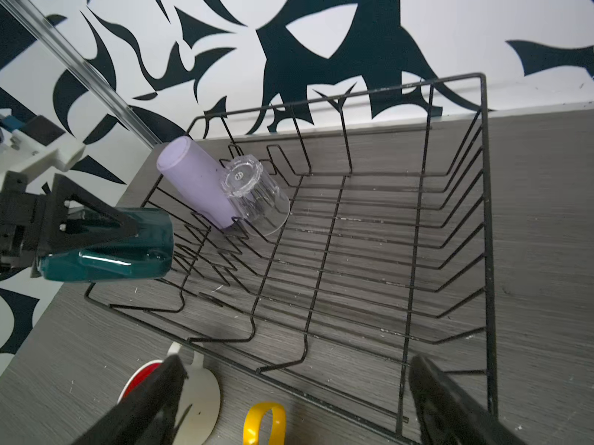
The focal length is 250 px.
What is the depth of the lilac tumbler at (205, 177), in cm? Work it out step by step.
True size ≈ 7.0 cm
Edge pixels: (185, 200), (219, 164)
Size in pixels = √((219 - 185)² + (200 - 164)²) = 50 px
Distance from the camera = focal length · true size / size in pixels = 250 · 7.0 / 50 = 35.0 cm
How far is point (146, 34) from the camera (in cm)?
49.5
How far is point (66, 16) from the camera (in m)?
0.514
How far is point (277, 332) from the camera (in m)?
0.330
